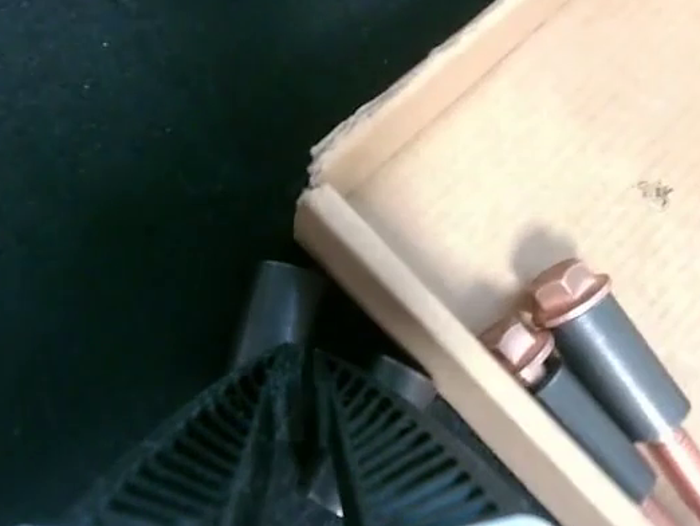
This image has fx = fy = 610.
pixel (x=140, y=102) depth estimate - 16 cm
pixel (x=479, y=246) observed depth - 17 cm
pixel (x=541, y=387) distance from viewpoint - 15 cm
